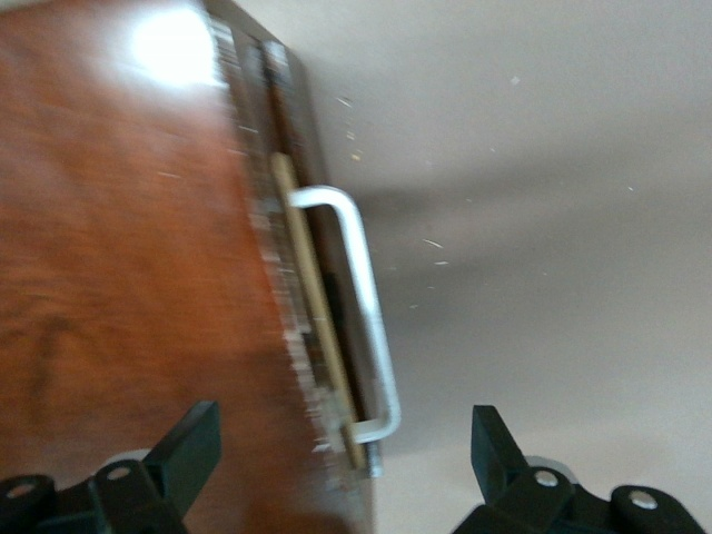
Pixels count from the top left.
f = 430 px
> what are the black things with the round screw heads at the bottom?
they're the fingers of the gripper.
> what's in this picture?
a blurry close-up of a reddish-brown wooden surface with a silver handle on its edge, next to a plain grey surface, with two black gripper fingers at the bottom.
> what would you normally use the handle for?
it's for gripping so you can pull something open or shut.
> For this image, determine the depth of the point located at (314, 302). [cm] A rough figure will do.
22 centimetres
